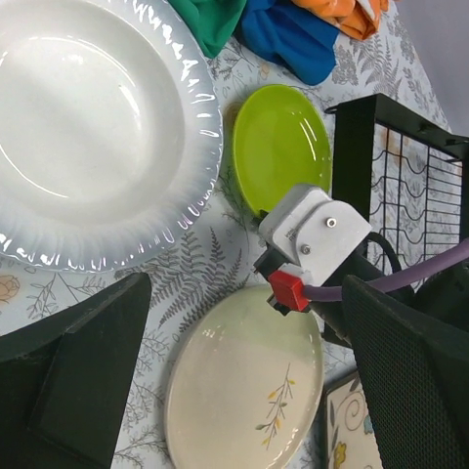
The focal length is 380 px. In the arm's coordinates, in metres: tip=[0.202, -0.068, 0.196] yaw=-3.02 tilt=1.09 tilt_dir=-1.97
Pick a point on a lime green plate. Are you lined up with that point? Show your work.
Lime green plate: pixel (280, 147)
Where the gripper would land, going straight down: (96, 265)
Offset right in the image ≈ 0.206 m
Offset up in the image ≈ 0.116 m
Image right, in the arm's axes = (cos(yaw), sin(yaw)) = (cos(-3.02), sin(-3.02)) = (-0.993, -0.121)
Image up, in the arm's axes = (-sin(yaw), cos(yaw)) = (0.121, -0.993)
Move = offset right × image right + offset up × image up = 0.206 × (-0.993, -0.121) + 0.116 × (0.121, -0.993) = (-0.191, -0.140) m
Goal = tip + move = (0.202, -0.068) + (-0.191, -0.140) = (0.011, -0.208) m
Length of the move = √((-0.191)² + (-0.140)²) = 0.237 m
Lined up (within 0.02 m)? 0.237 ≥ 0.02, so no
